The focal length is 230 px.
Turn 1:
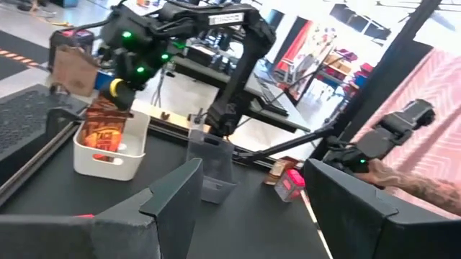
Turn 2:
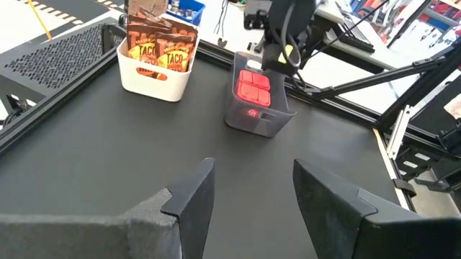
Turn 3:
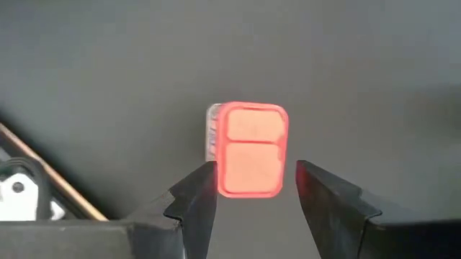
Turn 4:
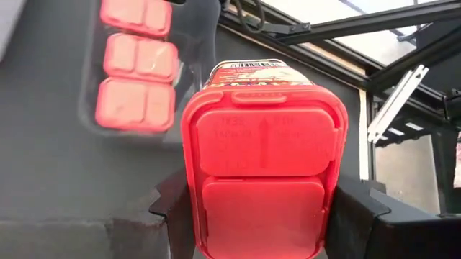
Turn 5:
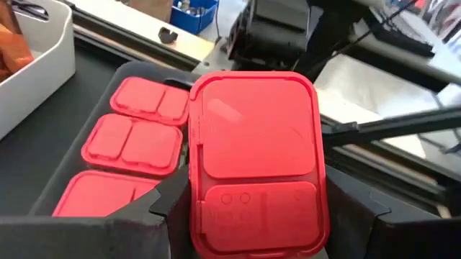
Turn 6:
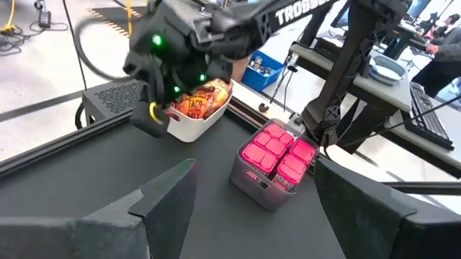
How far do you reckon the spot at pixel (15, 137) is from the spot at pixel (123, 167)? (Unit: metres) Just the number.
1.3
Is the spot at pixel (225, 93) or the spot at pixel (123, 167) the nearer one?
spot at pixel (123, 167)
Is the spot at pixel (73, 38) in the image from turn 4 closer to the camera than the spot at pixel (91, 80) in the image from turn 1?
Yes
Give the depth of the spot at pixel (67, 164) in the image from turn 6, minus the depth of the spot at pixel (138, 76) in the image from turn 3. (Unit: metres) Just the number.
0.2
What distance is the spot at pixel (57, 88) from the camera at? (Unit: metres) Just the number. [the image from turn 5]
0.3
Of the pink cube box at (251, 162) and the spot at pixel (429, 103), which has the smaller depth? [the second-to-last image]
pink cube box at (251, 162)
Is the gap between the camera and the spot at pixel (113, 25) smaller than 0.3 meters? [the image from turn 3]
Yes
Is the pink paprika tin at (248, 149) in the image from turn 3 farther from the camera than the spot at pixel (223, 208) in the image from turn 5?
Yes
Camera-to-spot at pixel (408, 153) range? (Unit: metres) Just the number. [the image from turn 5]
0.4
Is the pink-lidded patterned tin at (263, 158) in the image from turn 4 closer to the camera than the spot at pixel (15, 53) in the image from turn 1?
Yes
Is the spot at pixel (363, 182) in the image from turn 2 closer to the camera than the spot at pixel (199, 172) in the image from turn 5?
No
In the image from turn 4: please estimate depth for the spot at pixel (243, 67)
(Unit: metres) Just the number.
0.1
